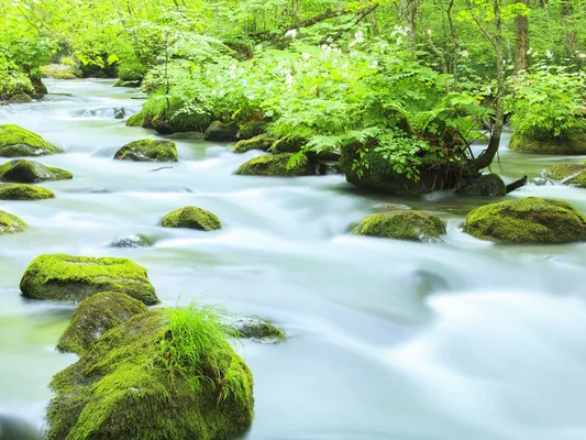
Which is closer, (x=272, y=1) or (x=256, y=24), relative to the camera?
(x=272, y=1)

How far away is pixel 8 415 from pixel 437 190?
24.1ft

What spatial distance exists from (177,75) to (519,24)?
8.97m

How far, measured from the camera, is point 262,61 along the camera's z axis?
1460 cm

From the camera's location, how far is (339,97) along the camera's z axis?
30.3ft

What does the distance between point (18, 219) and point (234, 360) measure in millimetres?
5073

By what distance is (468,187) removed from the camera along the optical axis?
948 cm

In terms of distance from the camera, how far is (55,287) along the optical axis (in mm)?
4917

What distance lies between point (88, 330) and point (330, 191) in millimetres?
6121

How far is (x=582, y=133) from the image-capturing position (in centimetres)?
1351

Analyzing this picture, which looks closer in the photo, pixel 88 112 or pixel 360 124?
pixel 360 124

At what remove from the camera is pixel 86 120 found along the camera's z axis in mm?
16892

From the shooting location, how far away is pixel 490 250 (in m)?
7.01

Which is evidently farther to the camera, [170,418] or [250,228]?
[250,228]

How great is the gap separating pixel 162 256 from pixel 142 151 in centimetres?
621

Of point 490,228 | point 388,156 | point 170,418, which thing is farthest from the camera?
point 388,156

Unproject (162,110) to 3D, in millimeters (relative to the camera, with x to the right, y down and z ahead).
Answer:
(-3083, -2578, 14911)

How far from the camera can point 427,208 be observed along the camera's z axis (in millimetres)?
8670

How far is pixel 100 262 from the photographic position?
5.15 m

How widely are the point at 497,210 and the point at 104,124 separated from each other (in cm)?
1153

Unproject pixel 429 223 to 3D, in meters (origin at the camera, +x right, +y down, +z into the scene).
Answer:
(1.58, 0.04, 7.35)

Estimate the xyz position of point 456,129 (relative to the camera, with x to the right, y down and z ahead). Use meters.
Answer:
(2.33, -1.29, 9.06)

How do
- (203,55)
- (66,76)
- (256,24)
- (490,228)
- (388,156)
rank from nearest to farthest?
1. (490,228)
2. (388,156)
3. (203,55)
4. (256,24)
5. (66,76)
